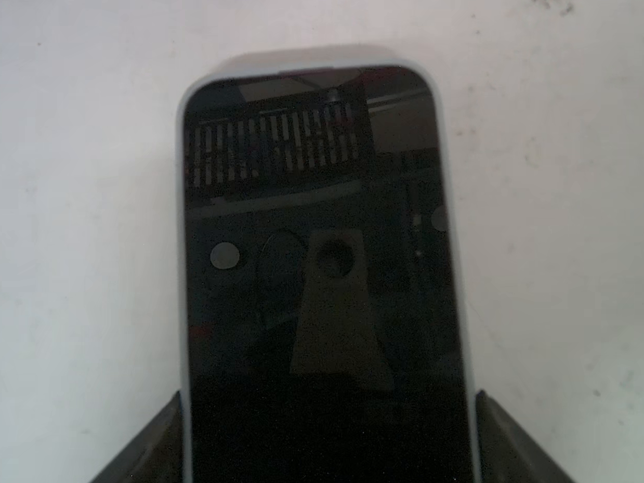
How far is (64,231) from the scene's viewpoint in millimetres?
105

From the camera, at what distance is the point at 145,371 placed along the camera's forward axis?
0.103 meters

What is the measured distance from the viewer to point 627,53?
0.340 ft

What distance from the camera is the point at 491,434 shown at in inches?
3.37

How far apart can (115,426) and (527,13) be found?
0.168m

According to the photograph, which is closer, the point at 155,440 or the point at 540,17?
the point at 155,440

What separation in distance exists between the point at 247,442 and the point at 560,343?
8.8 cm

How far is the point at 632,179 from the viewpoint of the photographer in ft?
0.332

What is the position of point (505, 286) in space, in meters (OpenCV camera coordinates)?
(0.053, 0.012, 0.100)

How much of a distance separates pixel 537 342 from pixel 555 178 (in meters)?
0.045

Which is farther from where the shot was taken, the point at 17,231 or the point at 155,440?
the point at 17,231

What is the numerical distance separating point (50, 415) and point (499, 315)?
0.128m

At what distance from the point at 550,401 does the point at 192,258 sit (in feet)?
0.339

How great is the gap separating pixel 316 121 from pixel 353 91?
13mm

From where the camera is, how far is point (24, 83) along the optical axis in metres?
0.108

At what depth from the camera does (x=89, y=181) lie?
0.106 meters

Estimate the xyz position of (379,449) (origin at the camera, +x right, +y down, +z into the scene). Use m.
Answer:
(0.014, 0.046, 0.087)

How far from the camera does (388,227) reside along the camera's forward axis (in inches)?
3.50

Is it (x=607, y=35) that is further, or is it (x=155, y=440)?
(x=607, y=35)

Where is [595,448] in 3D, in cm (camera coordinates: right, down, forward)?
(7.5, 5.3, 9.8)

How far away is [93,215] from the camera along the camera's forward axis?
0.345 feet
